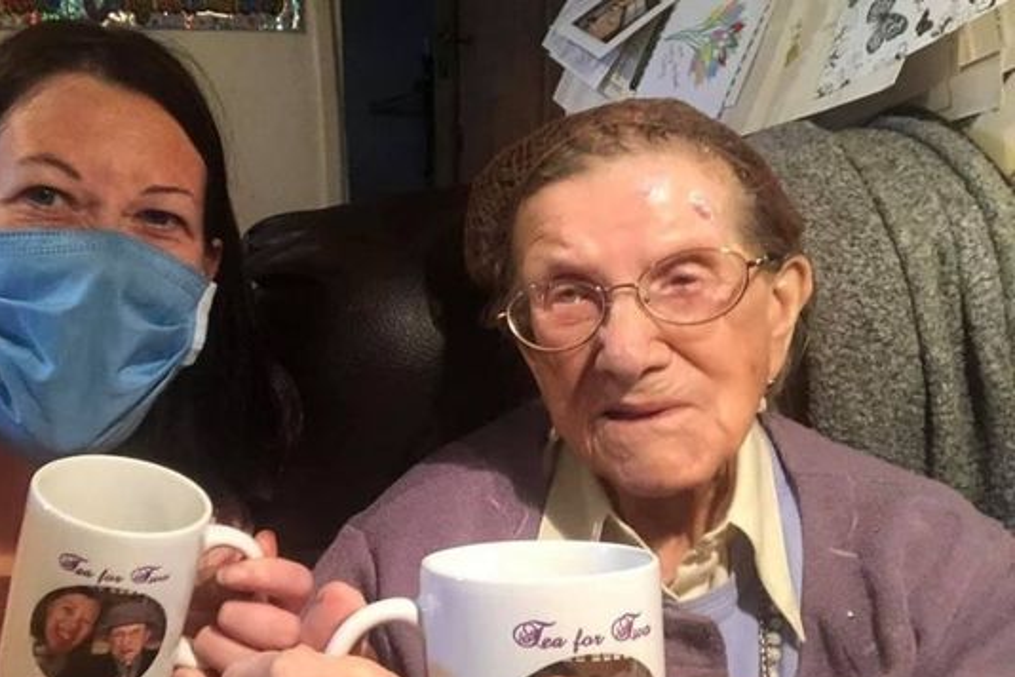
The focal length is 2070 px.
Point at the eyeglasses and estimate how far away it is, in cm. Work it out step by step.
Location: (652, 291)
Opposite edges: (508, 324), (774, 261)
Span in pixels = √((774 − 508)² + (324 − 261)²) = 273 px
Real span ≈ 13.2 cm
Depth = focal length × real span ÷ span in pixels = 2070 × 13.2 ÷ 273 = 100.1 cm
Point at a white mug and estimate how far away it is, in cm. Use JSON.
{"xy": [105, 588], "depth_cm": 85.5}
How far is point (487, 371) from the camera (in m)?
1.188
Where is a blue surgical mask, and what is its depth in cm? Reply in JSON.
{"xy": [65, 333], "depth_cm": 102.0}
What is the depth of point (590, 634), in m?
0.774
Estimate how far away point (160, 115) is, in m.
1.081
